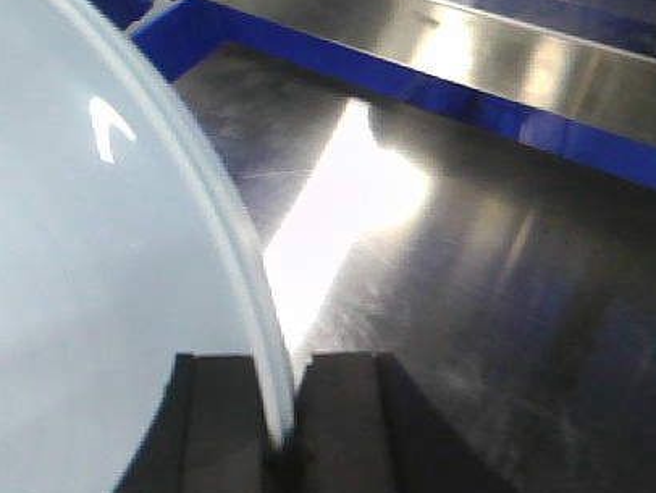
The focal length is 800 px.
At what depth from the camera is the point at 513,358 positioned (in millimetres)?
458

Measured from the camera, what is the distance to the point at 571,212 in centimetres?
52.3

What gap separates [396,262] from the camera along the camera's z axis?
508 millimetres

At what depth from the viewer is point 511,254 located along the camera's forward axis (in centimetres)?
50.4

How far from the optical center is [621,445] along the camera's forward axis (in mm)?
419

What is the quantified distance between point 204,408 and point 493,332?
0.389m

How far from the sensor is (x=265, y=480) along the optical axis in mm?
88

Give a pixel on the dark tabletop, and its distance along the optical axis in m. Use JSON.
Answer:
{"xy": [540, 366], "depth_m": 0.453}

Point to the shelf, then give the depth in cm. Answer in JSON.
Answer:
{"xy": [411, 10], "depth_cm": 48.8}

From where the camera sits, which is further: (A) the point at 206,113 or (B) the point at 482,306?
(A) the point at 206,113

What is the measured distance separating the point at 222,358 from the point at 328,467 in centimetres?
2.5

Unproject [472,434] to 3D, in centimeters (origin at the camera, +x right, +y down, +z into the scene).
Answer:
(7.4, 9.6, 42.6)

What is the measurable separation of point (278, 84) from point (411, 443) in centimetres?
56.4

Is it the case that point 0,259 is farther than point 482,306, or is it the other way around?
point 482,306

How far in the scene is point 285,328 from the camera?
46.5 centimetres

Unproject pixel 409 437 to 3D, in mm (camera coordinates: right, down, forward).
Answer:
(9, 22, 93)

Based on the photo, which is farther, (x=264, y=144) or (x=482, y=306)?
(x=264, y=144)

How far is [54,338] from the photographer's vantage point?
0.140 metres

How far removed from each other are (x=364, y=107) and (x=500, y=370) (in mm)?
240
